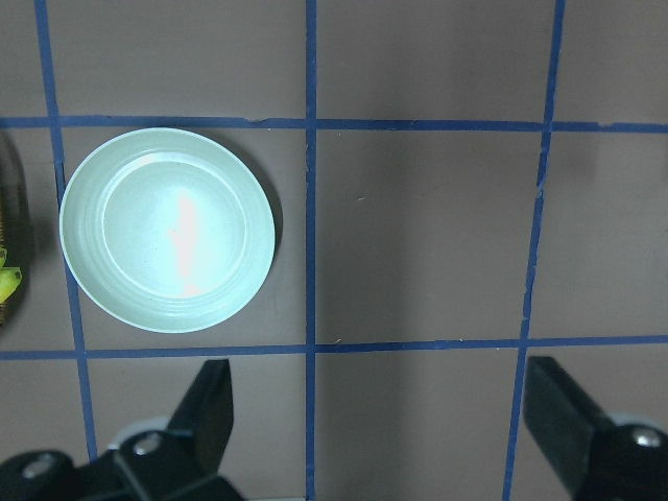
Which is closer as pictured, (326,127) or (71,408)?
(326,127)

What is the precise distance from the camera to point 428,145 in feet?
1.605

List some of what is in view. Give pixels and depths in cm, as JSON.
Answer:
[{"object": "mint-green plate", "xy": [168, 228], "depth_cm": 47.7}]

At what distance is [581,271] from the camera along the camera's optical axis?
1.761ft

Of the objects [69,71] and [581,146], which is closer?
[69,71]

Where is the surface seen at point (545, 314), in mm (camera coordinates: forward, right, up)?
(544, 226, -73)

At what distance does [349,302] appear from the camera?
51.8cm

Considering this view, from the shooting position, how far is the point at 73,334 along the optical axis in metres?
0.500

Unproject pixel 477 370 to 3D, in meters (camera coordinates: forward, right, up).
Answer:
(0.551, 0.152, -0.136)

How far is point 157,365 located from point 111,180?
198 mm

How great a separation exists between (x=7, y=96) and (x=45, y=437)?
1.158 feet

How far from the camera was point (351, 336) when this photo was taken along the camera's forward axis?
528mm

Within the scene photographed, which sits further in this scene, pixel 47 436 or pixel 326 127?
pixel 47 436

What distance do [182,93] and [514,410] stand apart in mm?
497

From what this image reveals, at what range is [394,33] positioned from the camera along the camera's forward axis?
18.26 inches

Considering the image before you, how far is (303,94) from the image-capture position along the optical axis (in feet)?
1.535

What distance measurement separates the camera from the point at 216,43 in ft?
1.480

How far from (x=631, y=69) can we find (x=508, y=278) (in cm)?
24.5
